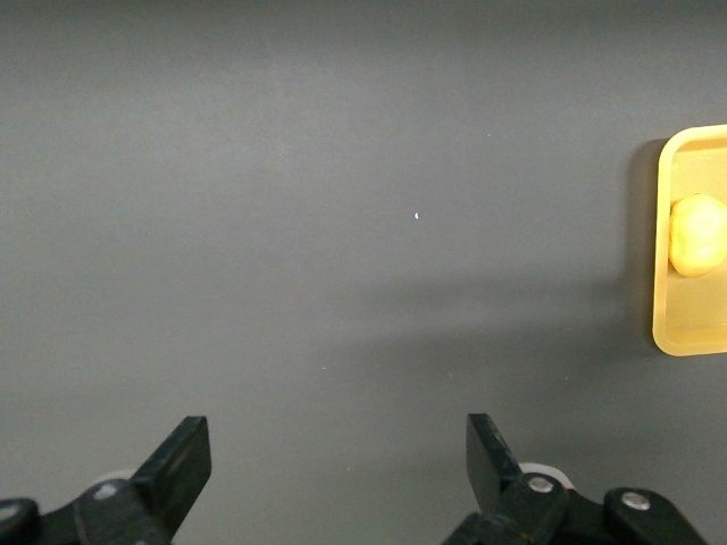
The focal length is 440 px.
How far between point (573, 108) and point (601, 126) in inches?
1.56

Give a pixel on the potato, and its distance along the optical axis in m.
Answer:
(694, 235), 0.479 m

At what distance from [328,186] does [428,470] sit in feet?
1.280

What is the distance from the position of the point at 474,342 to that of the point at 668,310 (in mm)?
242

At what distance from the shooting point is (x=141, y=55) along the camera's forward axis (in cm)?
48.2

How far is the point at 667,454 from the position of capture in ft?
1.905

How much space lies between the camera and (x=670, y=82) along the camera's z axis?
0.491 m

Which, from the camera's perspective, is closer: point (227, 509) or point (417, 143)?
point (417, 143)

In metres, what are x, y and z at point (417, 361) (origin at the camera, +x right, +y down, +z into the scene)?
(0.063, 0.106, 0.553)

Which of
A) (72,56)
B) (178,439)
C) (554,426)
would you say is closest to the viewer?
(178,439)

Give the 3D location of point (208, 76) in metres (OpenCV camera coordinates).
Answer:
(-0.177, -0.224, 0.487)

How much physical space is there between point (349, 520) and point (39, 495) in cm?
41.7

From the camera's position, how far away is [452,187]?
1.681ft

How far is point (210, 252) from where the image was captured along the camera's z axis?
525mm

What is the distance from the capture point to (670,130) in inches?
19.74

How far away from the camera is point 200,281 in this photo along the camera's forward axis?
53.2 centimetres

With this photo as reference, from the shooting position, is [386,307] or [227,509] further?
[227,509]

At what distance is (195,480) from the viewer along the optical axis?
140 mm
